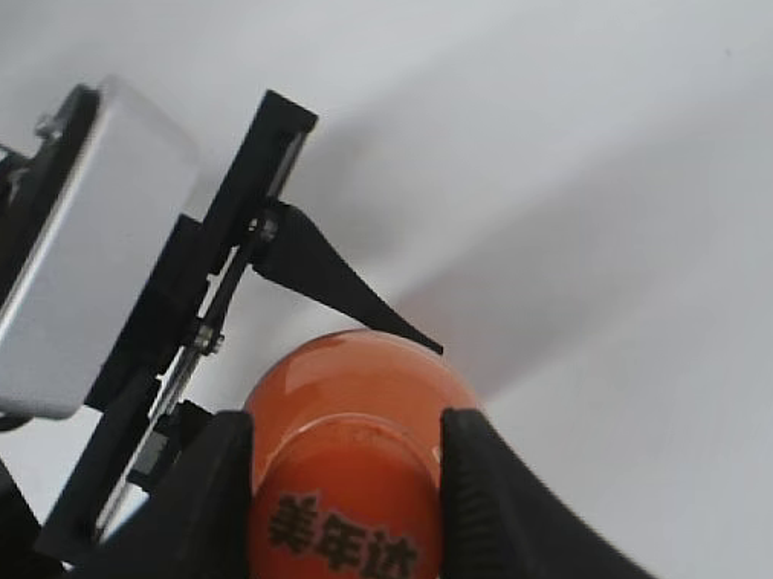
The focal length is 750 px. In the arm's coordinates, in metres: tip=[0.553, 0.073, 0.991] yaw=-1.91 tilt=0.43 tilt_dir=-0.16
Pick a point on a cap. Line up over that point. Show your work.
Cap: at (349, 549)
Where the gripper would land: (349, 469)
Offset right in the image: about 0.001 m
Offset up in the image: about -0.009 m
Image right, in the arm's axes = (cos(yaw), sin(yaw)) = (cos(-1.91), sin(-1.91)) = (-0.333, -0.943)
Image up, in the arm's axes = (-sin(yaw), cos(yaw)) = (0.943, -0.333)
Move = offset right * image right + offset up * image up = 0.001 * (-0.333, -0.943) + (-0.009) * (0.943, -0.333) = (-0.009, 0.002) m
Goal = tip + move = (0.553, 0.073) + (-0.009, 0.002) = (0.544, 0.075) m
Distance to move = sqrt((-0.009)^2 + 0.002^2) = 0.009 m
Lined up before moving (within 0.02 m)? 0.009 < 0.02, so yes
